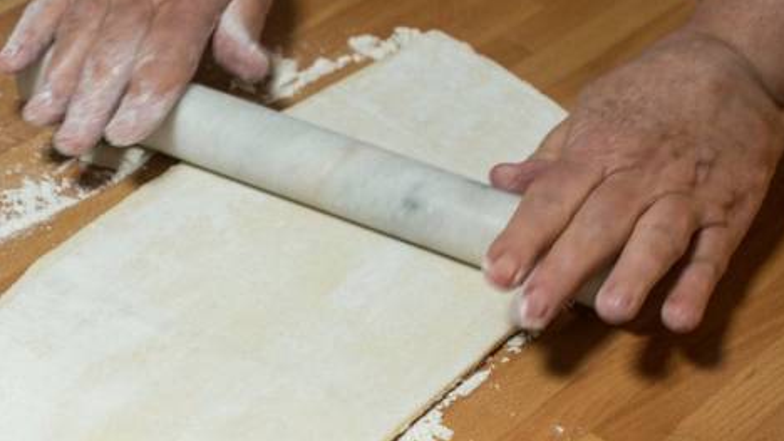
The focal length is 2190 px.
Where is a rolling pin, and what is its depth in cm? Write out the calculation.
Position in the image: (330, 171)
Edge pixels: (29, 71), (597, 282)
Size in the image = √((597 - 29)² + (282 - 71)²) = 606 px
Physical size ≈ 36.0 cm
Distance = focal length × physical size / size in the image = 2190 × 36.0 / 606 = 130.1 cm
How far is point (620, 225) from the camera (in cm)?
124.1
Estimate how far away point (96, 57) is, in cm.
135.8
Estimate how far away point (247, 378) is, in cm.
121.3
